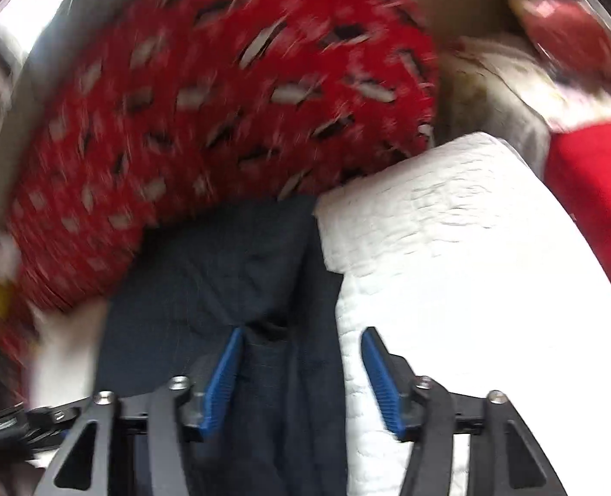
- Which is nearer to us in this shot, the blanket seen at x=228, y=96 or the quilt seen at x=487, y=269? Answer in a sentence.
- For the blanket seen at x=228, y=96 versus the quilt seen at x=487, y=269, closer to the camera is the quilt.
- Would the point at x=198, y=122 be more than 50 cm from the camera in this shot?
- Nope.
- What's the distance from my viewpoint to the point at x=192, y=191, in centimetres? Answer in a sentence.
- The point at x=192, y=191 has a depth from the camera of 29.5 cm.
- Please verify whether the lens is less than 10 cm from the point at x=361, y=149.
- Nope.
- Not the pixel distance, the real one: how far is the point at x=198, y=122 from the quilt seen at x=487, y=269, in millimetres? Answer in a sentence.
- The segment joining the point at x=198, y=122 and the quilt seen at x=487, y=269 has a length of 280 mm.
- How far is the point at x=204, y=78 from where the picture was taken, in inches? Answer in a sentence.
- Along the camera's viewing axis, the point at x=204, y=78 is 8.1 in out.
